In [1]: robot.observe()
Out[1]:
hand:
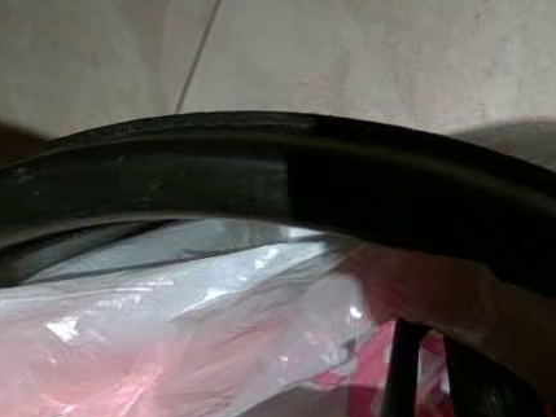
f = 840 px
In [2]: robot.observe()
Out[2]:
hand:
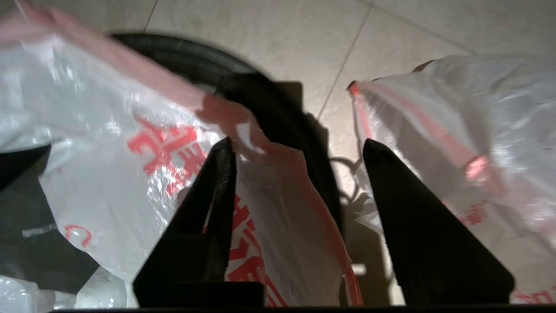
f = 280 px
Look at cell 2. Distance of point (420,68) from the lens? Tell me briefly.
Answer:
Point (420,68) lies at roughly 0.427 metres from the camera.
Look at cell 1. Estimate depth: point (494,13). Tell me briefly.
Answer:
The depth of point (494,13) is 0.450 metres.
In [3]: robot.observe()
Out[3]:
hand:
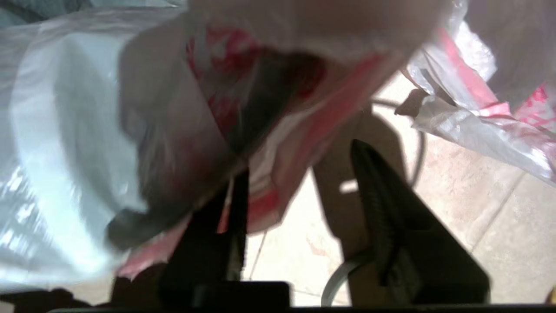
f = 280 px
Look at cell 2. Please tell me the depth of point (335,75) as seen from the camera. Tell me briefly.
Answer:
The camera is separated from point (335,75) by 0.432 metres.
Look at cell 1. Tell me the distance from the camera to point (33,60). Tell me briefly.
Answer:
By my estimate, point (33,60) is 0.543 metres from the camera.
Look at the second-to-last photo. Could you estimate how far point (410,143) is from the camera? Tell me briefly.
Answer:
From the lens, point (410,143) is about 0.423 metres away.
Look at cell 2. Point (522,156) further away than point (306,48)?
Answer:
No.
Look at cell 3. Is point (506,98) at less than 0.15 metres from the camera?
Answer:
No.
